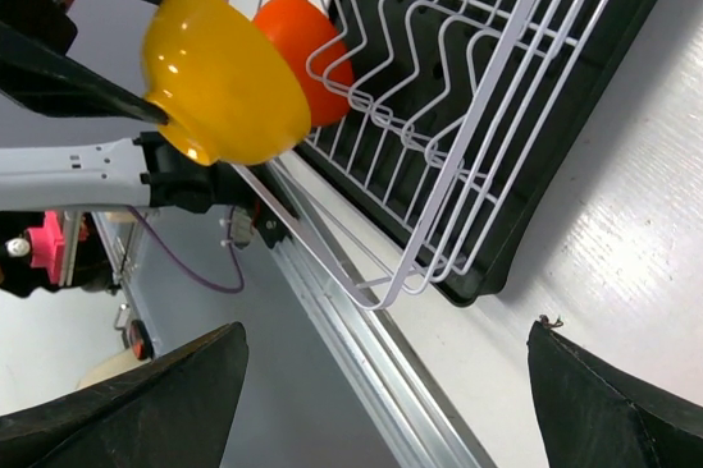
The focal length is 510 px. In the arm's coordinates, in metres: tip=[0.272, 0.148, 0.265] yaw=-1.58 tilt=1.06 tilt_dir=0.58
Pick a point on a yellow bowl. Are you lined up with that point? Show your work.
Yellow bowl: pixel (232, 97)
Where the gripper would land if it went straight down: (671, 285)
Offset right in the picture ~ -0.154 m
Offset up in the picture ~ 0.106 m
Picture right, in the arm's axes = (cos(yaw), sin(yaw)) = (cos(-1.58), sin(-1.58)) = (-0.009, -1.000)
Picture up, in the arm's axes = (-sin(yaw), cos(yaw)) = (1.000, -0.009)
Move = offset right * picture right + offset up * picture up = -0.154 * (-0.009, -1.000) + 0.106 * (1.000, -0.009) = (0.107, 0.153) m
Target = tip + move = (0.272, 0.148) + (0.107, 0.153) = (0.379, 0.301) m
Distance to move = sqrt(0.107**2 + 0.153**2) = 0.187 m
Lined up (within 0.02 m)? 0.187 >= 0.02, so no
